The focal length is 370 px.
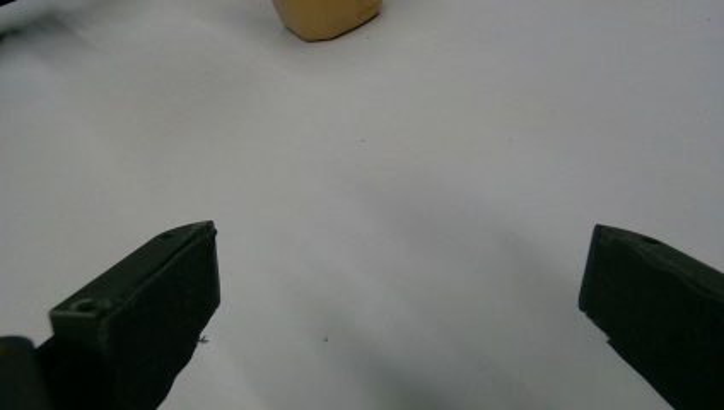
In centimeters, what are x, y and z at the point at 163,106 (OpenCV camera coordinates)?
(-14.2, -7.0, 26.4)

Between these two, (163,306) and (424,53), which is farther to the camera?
(424,53)

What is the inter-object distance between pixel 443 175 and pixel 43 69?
38.5cm

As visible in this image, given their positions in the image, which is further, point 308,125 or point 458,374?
point 308,125

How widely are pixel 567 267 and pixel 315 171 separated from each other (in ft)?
0.413

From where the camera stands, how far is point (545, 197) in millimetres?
164

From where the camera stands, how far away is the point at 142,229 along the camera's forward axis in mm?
195

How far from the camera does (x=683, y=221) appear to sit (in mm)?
145

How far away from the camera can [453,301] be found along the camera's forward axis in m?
0.143

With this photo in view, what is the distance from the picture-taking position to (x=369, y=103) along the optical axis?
0.226 m

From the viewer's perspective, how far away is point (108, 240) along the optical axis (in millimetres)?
195

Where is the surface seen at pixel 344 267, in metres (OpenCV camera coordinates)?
(-0.007, 0.027, 0.160)

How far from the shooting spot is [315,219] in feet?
0.587

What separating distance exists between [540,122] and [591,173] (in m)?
0.039

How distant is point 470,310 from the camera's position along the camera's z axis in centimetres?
14.0

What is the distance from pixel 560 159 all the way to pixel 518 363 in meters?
0.098

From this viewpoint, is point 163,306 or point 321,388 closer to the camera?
point 163,306

